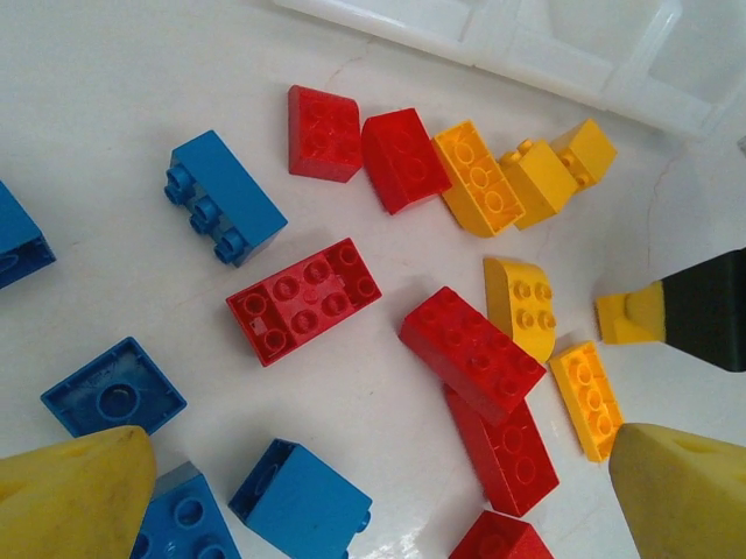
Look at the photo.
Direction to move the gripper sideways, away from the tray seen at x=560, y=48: left.
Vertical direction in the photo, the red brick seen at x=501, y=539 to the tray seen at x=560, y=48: up.
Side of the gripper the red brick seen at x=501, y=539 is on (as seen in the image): right
